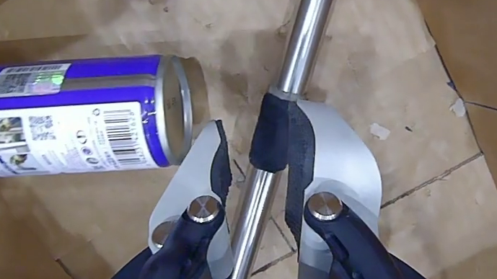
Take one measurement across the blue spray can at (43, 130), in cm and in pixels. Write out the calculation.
Physical size ≈ 4.1 cm
Opposite edges: (40, 62), (46, 173)
Apparent size = √((46 − 40)² + (173 − 62)²) = 111 px
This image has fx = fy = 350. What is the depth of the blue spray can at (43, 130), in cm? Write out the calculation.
Depth = focal length × physical size / apparent size = 350 × 4.1 / 111 = 12.9 cm
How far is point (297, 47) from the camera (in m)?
0.149
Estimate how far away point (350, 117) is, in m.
0.171
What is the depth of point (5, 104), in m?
0.118
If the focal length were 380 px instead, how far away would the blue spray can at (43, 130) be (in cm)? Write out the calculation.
Depth = focal length × physical size / apparent size = 380 × 4.1 / 111 = 14.0 cm
